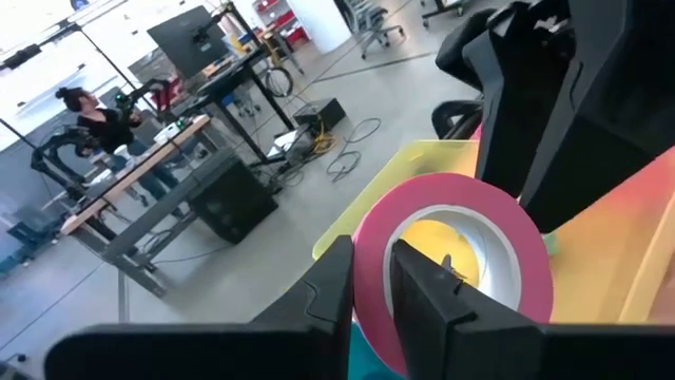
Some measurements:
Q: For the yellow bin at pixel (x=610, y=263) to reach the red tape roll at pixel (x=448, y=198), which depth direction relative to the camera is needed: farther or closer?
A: Closer
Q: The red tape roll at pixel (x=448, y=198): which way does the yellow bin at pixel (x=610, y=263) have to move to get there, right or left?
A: Left
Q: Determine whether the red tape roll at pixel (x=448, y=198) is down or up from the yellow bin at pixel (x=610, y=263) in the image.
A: Up
